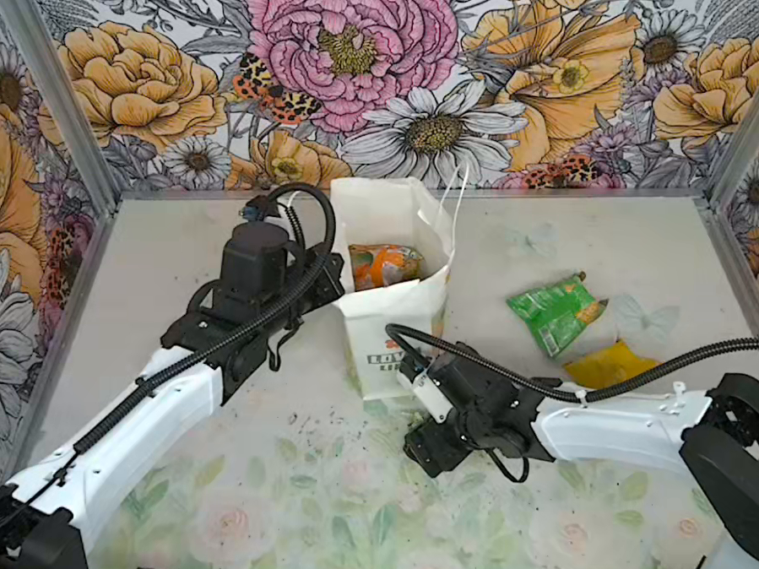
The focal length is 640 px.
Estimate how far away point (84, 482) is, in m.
0.45
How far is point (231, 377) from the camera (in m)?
0.60
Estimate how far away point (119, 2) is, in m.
0.98
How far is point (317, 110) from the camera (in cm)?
113.0
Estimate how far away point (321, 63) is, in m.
1.06
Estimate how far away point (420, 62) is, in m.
1.06
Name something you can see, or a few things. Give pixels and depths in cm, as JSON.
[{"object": "orange snack bag", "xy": [371, 266], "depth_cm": 96.2}]
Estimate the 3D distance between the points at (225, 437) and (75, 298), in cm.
43.0
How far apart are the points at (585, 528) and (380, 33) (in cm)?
78.2
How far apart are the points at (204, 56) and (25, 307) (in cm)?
49.0
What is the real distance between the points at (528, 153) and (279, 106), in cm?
46.4
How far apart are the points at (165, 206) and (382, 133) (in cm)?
45.7
